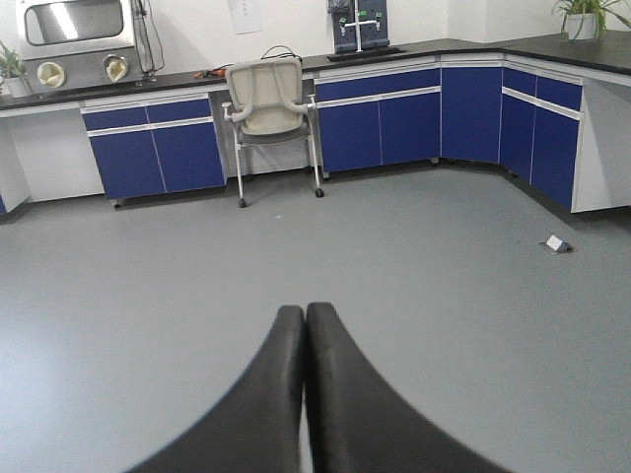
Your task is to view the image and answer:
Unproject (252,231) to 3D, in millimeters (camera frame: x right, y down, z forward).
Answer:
(-277, 90, 2642)

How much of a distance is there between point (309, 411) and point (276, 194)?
9.985 ft

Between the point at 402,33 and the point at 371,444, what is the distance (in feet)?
12.470

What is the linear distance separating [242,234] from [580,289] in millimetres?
1596

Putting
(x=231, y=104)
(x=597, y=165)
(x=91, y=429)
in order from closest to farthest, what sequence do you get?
(x=91, y=429) < (x=597, y=165) < (x=231, y=104)

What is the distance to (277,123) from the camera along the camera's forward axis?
9.404 ft

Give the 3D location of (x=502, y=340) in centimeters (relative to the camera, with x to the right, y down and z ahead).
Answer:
(65.0, 41.2, 159.7)

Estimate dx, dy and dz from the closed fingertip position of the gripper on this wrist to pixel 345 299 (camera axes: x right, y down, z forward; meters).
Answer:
(0.166, 0.305, 1.803)

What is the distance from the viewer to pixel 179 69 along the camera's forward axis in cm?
353.3

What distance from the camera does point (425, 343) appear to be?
1.627 meters

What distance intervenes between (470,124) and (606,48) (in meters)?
0.872

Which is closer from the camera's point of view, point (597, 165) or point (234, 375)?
point (234, 375)

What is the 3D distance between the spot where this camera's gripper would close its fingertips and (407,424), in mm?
54

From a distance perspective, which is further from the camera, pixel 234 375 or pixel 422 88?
pixel 422 88

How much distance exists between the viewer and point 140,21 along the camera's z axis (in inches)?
124.25

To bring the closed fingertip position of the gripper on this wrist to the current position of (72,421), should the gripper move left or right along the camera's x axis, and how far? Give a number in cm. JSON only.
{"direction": "left", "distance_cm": 70.5}

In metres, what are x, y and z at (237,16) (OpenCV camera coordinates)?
(-0.465, -1.388, 3.409)

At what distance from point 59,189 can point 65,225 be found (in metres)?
0.494

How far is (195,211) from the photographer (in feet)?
9.926

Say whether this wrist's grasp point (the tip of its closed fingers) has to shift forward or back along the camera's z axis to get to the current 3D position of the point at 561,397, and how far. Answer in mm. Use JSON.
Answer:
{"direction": "forward", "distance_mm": 1235}

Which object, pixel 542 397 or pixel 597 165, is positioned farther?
pixel 597 165

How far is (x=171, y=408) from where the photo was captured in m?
1.491

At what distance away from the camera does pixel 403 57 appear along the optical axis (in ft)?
9.581

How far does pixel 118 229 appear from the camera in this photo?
2914 millimetres

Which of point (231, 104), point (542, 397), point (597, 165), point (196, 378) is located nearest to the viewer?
point (542, 397)

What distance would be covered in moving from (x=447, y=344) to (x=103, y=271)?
1675 mm

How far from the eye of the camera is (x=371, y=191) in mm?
2968
